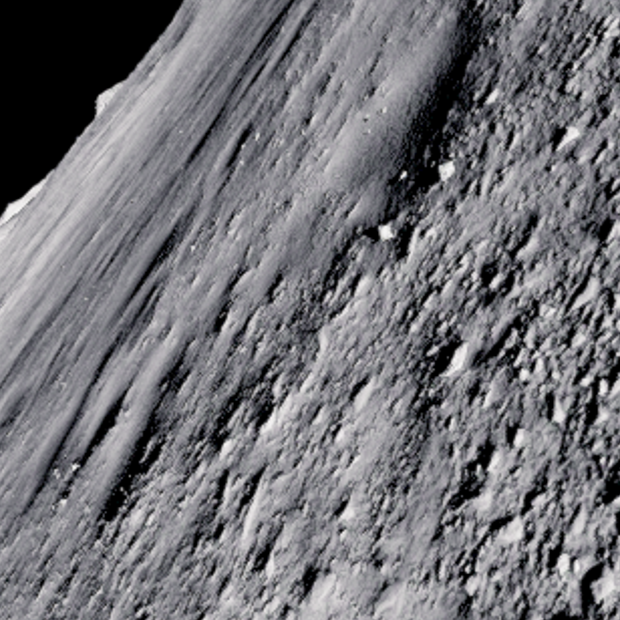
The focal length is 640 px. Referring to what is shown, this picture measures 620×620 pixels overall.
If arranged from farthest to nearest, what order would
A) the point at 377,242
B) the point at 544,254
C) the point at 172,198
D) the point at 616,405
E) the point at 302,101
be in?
1. the point at 172,198
2. the point at 302,101
3. the point at 377,242
4. the point at 544,254
5. the point at 616,405

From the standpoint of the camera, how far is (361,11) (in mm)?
4015

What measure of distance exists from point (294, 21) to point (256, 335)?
4989 mm

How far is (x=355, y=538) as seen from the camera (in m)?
1.50

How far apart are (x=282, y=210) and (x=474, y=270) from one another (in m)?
1.83

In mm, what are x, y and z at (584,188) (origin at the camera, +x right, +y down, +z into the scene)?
(626, -278, 1396)

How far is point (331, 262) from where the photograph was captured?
2.44m

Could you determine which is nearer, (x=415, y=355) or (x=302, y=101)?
(x=415, y=355)

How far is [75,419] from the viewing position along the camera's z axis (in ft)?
17.1

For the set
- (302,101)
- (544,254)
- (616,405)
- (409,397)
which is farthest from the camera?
(302,101)

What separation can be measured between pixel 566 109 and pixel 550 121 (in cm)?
5

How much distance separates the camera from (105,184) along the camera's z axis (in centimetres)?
1862

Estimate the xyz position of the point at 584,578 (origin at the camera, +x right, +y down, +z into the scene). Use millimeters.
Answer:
(429, 417, 959)

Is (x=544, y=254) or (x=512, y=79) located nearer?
(x=544, y=254)

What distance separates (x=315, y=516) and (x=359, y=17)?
10.8 feet

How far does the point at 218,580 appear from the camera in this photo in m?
1.97

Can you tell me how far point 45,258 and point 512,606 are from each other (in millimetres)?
21878

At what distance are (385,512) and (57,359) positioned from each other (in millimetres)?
7057

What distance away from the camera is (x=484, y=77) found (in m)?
2.10

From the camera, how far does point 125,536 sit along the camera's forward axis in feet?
9.43

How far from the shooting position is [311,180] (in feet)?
10.4

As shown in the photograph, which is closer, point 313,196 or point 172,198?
point 313,196

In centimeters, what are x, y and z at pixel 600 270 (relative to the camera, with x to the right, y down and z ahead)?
(59, -8, 123)
